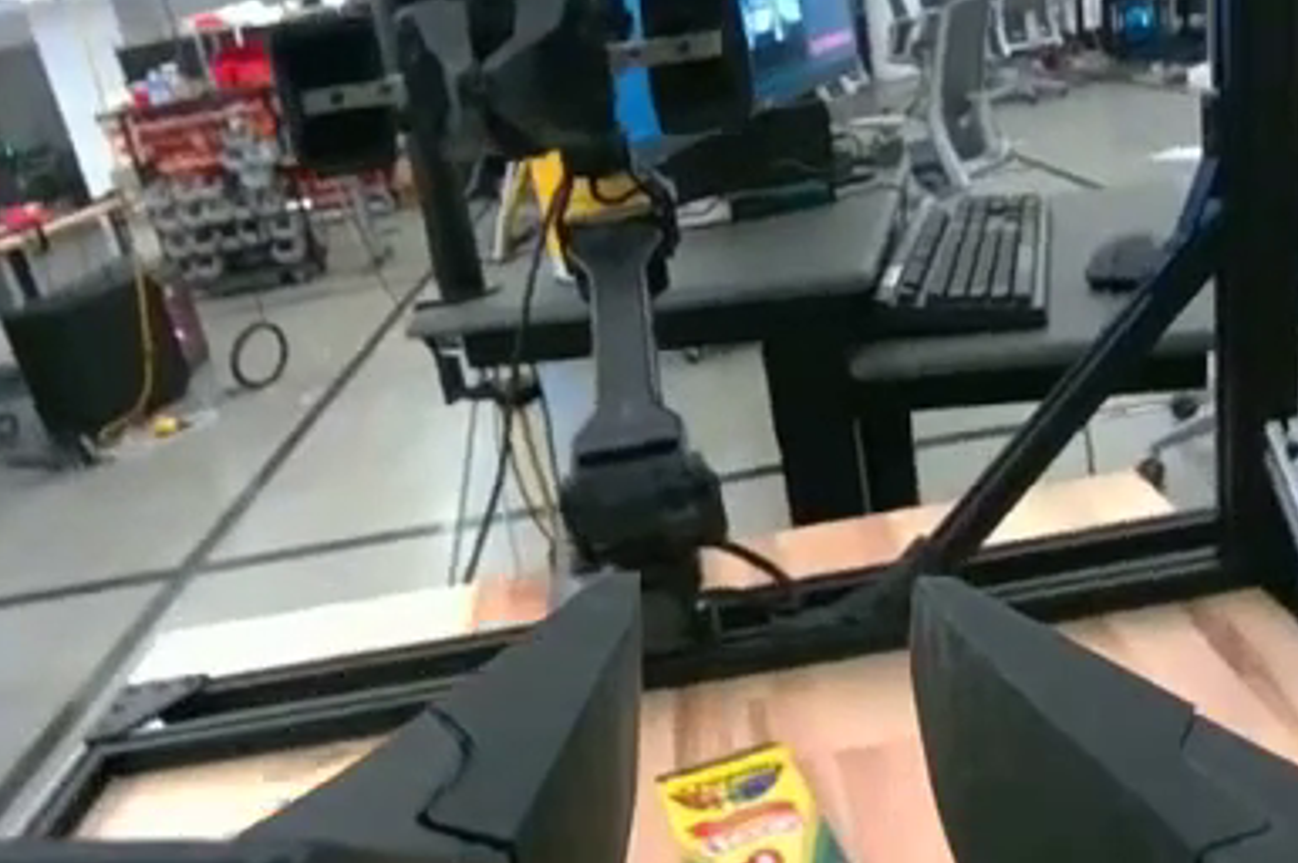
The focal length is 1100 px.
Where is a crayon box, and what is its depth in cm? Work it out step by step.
Position in the image: (753, 830)
Edges: (682, 855), (819, 809)
Size in the image = √((819 − 682)² + (855 − 809)²) = 145 px
Actual size ≈ 7.0 cm
Distance = focal length × actual size ÷ size in the image = 1100 × 7.0 ÷ 145 = 53.1 cm
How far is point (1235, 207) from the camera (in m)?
0.566
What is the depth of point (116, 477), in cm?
376.3
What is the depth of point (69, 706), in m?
2.404
